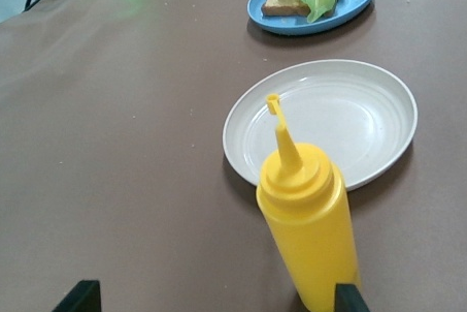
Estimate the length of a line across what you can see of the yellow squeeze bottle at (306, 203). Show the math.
Physical size: about 4.5 cm
Opposite edges: (267, 221), (345, 186)
Size in pixels = sqrt((345 - 267)^2 + (221 - 186)^2) = 85 px
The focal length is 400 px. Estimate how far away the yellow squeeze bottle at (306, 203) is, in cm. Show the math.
Depth = focal length * physical size / size in pixels = 400 * 4.5 / 85 = 21.2 cm
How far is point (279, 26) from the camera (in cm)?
56.3
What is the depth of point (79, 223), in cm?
43.4
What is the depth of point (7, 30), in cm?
92.9
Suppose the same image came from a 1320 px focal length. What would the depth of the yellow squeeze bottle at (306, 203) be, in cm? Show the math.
Depth = focal length * physical size / size in pixels = 1320 * 4.5 / 85 = 69.9 cm
